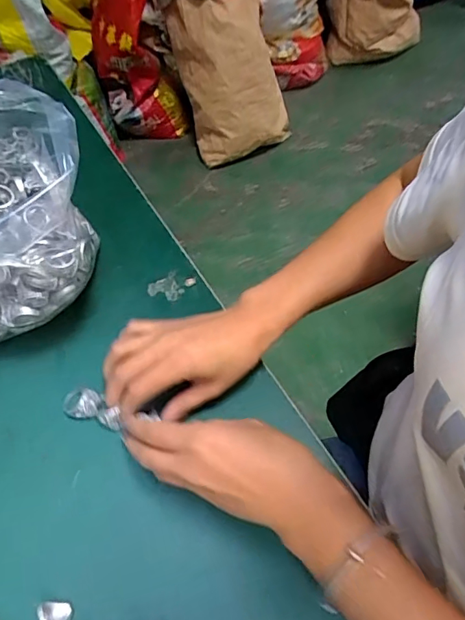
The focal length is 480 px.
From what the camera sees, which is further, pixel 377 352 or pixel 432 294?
pixel 377 352

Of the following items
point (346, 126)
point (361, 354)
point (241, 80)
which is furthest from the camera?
point (346, 126)

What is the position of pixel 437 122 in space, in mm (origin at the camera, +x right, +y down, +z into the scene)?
(798, -727, 1900)

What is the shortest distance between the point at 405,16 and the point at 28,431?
2134 millimetres

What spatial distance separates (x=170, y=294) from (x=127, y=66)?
1.385m

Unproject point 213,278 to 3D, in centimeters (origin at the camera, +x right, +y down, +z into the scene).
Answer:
(-5.8, -9.1, 143.7)

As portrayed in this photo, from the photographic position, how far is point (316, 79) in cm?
196.3

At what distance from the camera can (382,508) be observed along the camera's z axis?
38.0 cm

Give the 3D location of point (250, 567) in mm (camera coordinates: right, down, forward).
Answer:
(13, 183, 335)

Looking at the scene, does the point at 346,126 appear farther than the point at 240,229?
Yes

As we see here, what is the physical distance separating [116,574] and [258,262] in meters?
1.232

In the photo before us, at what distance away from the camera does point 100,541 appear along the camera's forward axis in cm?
34.5

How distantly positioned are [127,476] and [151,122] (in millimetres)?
1641

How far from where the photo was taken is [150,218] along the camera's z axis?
518mm

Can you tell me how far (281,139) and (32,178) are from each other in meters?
1.497

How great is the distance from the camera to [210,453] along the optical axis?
29.2 centimetres

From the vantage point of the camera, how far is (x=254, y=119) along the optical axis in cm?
162.3

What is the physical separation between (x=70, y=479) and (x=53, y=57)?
141.6 centimetres

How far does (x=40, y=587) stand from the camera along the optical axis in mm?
325

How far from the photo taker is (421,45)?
216.0 cm

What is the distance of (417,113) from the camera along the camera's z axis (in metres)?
1.936

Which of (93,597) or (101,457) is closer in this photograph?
(93,597)

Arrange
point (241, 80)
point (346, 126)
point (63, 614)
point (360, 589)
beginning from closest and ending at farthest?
1. point (360, 589)
2. point (63, 614)
3. point (241, 80)
4. point (346, 126)
